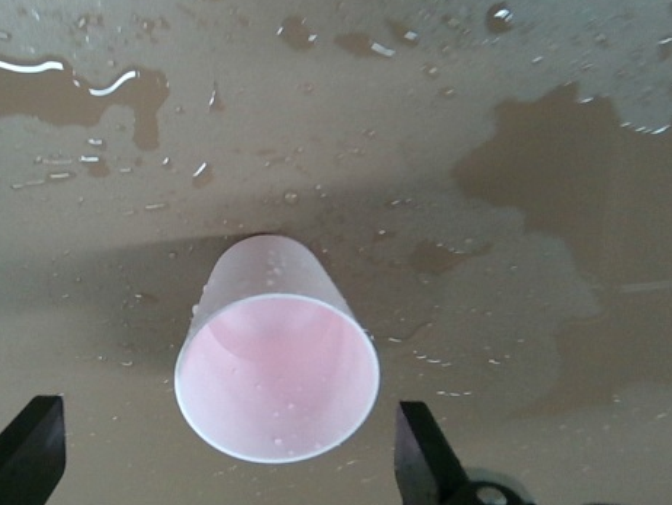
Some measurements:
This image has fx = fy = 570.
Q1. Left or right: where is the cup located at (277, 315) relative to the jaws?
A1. Right for the cup located at (277, 315).

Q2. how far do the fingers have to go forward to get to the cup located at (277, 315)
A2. 13.2 cm forward.

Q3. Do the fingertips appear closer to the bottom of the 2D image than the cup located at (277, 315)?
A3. Yes.

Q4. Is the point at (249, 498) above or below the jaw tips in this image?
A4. In the image, the point at (249, 498) is below the jaw tips.

